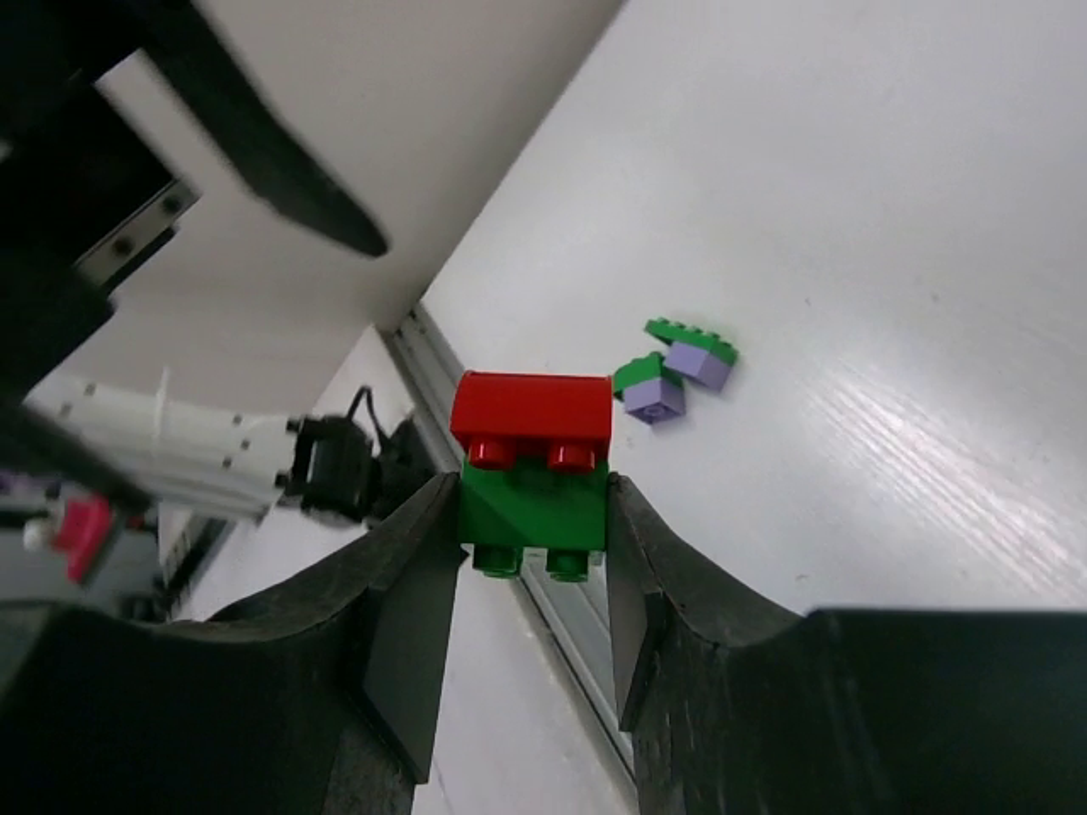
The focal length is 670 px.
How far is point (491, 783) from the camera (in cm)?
48.8
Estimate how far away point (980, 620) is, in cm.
3.3
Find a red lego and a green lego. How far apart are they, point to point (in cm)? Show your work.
Red lego: pixel (506, 416), depth ≈ 13.2 cm
Green lego: pixel (670, 331), depth ≈ 47.4 cm
Gap across the image ≈ 10.4 cm
Depth gap = 47.4 - 13.2 = 34.2 cm
Distance = sqrt(gap across the image^2 + depth gap^2) = sqrt(10.4^2 + 34.2^2) = 35.7 cm
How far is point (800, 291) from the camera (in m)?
0.447
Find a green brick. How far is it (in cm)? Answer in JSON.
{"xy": [642, 369], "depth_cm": 48.1}
